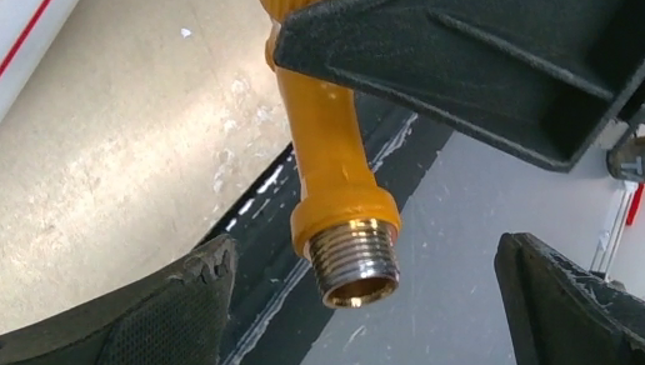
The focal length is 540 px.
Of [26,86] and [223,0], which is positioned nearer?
[26,86]

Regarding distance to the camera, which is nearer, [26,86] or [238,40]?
[26,86]

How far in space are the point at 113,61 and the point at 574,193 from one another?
630 millimetres

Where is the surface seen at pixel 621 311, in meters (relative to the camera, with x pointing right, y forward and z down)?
(0.050, 0.085, 0.022)

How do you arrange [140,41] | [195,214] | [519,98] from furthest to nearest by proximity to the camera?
[195,214] → [140,41] → [519,98]

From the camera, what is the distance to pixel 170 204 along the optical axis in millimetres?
313

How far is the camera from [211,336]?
0.130m

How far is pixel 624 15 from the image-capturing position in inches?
4.52

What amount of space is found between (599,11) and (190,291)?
110 mm

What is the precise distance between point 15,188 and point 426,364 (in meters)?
0.355

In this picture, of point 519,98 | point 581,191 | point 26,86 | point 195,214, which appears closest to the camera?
point 519,98

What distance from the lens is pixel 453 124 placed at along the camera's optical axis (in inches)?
5.11

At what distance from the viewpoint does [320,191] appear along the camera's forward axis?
13.6 cm

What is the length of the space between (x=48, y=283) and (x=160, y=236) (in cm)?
5.7

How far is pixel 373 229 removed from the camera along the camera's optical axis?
133 mm

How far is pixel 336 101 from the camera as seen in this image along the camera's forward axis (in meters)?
0.147

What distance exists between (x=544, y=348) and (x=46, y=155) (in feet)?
0.788

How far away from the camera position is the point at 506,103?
13.0 centimetres

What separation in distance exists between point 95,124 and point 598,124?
0.240 meters

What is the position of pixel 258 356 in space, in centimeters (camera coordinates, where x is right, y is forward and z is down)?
(-3.8, 35.0, 10.8)

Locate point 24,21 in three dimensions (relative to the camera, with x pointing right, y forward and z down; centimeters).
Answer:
(-12.1, 23.6, -6.6)

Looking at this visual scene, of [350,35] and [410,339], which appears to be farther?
[410,339]

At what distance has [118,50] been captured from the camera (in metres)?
0.288
